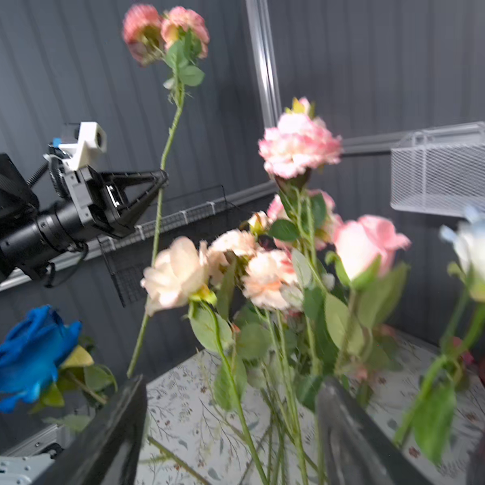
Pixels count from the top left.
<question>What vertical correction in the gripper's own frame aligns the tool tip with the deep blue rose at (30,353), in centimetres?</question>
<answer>Down by 6.4 centimetres</answer>
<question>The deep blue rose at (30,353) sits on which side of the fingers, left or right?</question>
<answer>Left</answer>
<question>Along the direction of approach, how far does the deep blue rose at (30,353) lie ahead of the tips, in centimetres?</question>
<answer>7.4 centimetres</answer>
